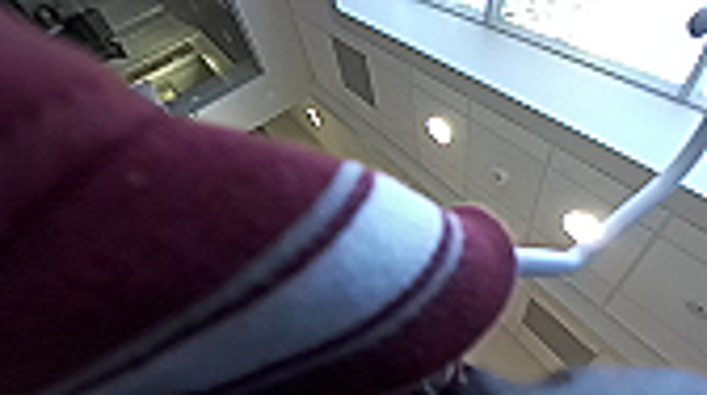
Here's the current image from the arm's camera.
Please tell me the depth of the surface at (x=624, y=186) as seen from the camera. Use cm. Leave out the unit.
178.9
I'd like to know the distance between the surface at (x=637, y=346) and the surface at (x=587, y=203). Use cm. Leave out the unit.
108.0
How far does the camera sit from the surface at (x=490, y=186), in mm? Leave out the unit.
2534
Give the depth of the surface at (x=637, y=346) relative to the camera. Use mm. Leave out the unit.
2338
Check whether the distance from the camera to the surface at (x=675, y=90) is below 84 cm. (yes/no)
no
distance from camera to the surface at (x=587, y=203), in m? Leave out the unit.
2.021
